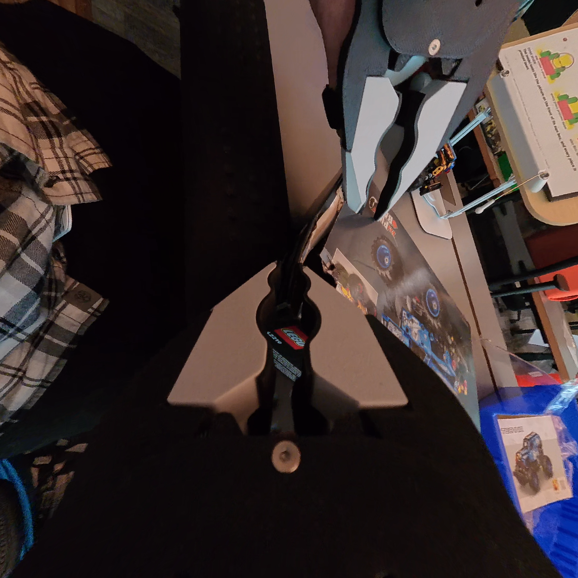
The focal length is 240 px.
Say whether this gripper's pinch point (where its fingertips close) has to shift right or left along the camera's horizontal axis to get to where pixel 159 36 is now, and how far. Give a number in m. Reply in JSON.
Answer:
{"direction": "left", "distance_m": 0.555}

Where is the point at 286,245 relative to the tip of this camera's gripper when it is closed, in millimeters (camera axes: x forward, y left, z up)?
(85, 3, 28)

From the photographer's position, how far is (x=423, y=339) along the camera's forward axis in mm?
222

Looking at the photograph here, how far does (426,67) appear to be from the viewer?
158 mm

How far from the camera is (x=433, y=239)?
517mm

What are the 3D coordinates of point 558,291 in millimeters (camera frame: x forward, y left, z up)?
(1382, -1538, -15)

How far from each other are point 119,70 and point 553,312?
7.161 feet

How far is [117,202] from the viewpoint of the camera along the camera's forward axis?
25.0 centimetres

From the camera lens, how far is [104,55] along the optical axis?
11.09 inches

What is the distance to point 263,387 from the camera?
0.232ft

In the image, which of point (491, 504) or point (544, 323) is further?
point (544, 323)

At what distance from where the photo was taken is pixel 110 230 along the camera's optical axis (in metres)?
0.243

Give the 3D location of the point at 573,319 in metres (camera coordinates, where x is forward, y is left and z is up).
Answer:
(3.455, -4.047, -0.431)

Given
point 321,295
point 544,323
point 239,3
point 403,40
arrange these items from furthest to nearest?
point 544,323 > point 239,3 > point 403,40 > point 321,295

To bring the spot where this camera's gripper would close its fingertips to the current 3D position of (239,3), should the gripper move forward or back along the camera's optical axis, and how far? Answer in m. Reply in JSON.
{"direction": "forward", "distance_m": 0.135}

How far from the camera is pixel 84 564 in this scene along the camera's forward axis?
0.037m

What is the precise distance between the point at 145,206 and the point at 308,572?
312 mm

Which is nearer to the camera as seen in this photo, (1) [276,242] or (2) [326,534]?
(2) [326,534]

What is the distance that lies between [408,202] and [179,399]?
53.9 cm

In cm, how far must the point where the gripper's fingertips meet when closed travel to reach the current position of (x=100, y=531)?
12.9

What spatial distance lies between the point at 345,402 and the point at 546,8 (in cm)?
256.8

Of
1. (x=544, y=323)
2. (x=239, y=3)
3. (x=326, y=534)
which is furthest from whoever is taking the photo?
(x=544, y=323)

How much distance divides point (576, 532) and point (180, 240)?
0.730 metres

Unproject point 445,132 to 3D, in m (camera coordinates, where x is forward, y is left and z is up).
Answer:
(0.170, -0.110, 0.110)

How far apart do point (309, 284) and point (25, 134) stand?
5.94 inches

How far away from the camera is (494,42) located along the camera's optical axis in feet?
0.454

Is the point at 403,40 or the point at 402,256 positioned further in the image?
the point at 402,256
